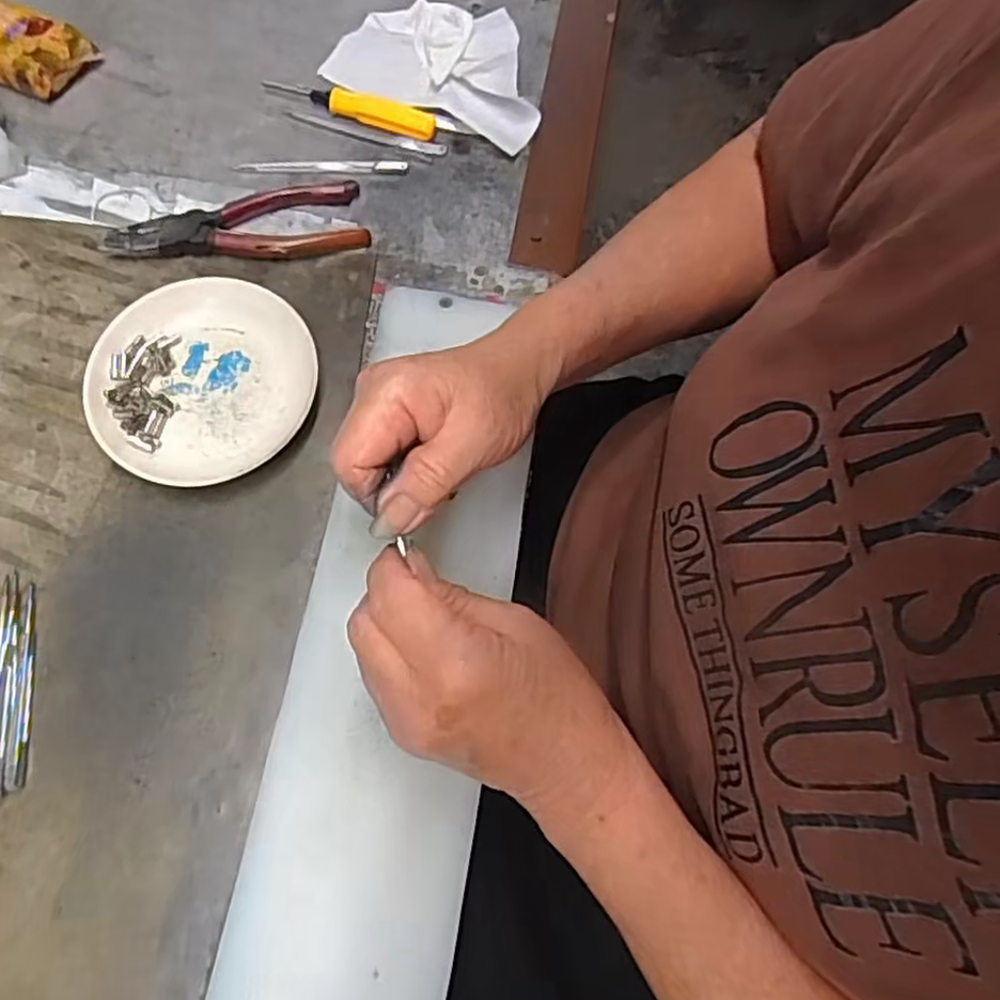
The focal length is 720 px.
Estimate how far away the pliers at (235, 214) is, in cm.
42.7
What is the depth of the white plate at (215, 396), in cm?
38.9
